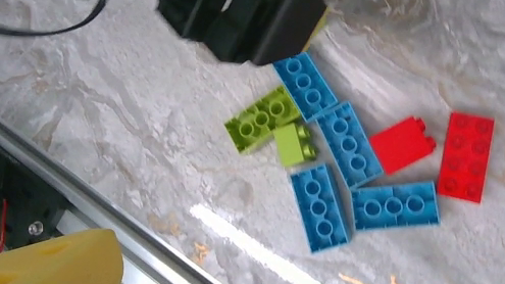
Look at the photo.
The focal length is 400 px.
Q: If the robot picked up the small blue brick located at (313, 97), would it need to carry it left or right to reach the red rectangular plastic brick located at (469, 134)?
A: Right
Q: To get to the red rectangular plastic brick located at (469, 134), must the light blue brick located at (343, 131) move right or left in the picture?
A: Right
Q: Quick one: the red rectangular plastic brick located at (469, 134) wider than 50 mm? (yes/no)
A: No
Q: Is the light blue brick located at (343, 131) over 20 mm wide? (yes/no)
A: Yes
